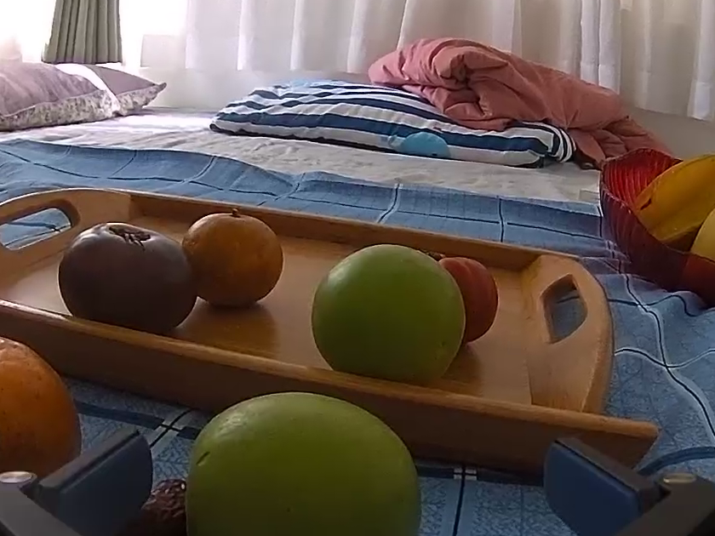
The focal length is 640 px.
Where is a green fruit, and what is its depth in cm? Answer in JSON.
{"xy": [303, 488], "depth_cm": 13.8}
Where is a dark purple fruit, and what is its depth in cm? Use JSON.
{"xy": [123, 274], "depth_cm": 26.7}
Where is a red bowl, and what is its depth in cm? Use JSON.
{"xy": [677, 270], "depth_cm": 46.2}
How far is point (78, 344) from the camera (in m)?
0.250
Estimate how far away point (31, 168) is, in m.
0.670
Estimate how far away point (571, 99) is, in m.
1.298
